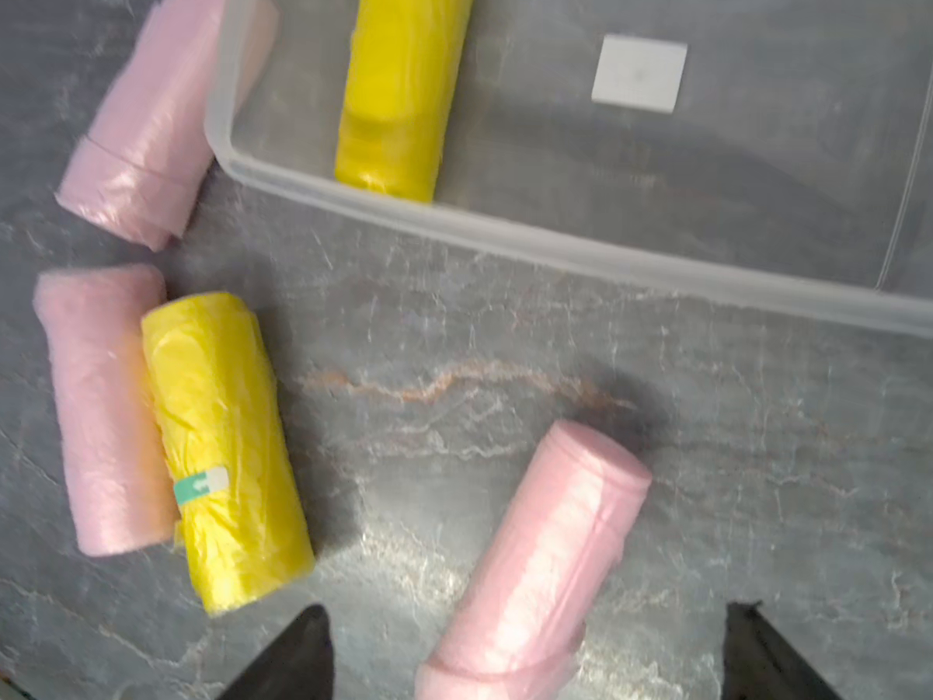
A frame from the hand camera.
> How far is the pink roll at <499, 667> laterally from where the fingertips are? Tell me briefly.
My estimate is 0.9 cm to the left.
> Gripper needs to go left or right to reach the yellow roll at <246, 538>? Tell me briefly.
I'd say left.
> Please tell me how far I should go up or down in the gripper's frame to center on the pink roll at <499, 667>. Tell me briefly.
It's 11.3 cm down in the gripper's frame.
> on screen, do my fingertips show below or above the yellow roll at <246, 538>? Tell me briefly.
In the photo, the fingertips are below the yellow roll at <246, 538>.
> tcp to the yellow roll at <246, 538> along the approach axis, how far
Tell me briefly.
About 11.4 cm, forward only.
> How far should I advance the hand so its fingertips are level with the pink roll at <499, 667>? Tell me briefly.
The pink roll at <499, 667>: 7.0 cm.
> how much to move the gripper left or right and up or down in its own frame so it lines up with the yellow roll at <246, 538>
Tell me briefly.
It's 12.7 cm to the left and 9.3 cm down.
